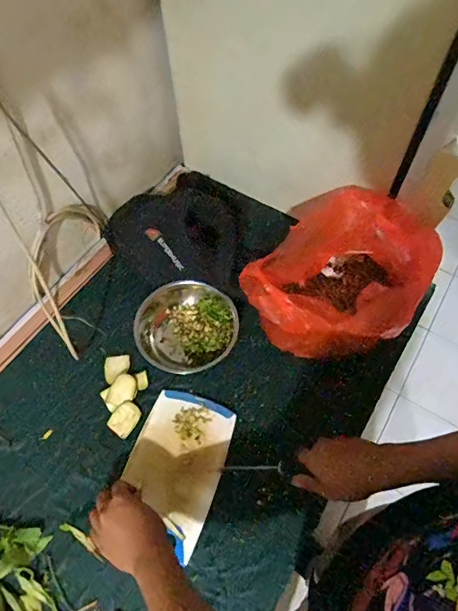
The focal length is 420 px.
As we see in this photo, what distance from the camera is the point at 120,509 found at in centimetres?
55.1

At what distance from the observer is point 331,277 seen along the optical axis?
2.585ft

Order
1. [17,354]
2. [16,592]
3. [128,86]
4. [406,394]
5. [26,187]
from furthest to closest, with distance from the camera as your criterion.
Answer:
[406,394]
[128,86]
[17,354]
[26,187]
[16,592]

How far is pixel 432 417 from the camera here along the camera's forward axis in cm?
143.9

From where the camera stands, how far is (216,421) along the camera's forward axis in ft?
2.30

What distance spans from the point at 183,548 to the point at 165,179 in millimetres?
768

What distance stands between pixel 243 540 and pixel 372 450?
24.9cm

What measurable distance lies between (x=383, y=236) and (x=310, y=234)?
133mm

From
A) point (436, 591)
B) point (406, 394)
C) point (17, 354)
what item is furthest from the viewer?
point (406, 394)

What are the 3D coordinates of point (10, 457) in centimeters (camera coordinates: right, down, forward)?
(-36.0, 24.9, 68.6)

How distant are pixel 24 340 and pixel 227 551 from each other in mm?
510

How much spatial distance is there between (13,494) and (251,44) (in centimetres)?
83.2

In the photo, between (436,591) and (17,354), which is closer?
(436,591)

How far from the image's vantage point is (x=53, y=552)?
61.9cm

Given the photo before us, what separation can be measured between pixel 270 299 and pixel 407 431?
1135 millimetres

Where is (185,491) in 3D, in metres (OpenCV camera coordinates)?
(-0.068, 0.290, 0.653)

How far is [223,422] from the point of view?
27.60 inches

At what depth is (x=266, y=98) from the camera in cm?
78.4

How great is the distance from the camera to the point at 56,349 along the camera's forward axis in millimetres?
765

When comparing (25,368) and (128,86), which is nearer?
(25,368)

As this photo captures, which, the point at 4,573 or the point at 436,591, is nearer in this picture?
the point at 436,591

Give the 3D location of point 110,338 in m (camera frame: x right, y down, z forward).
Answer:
(-0.221, 0.061, 0.781)

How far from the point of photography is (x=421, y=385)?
1.45 meters
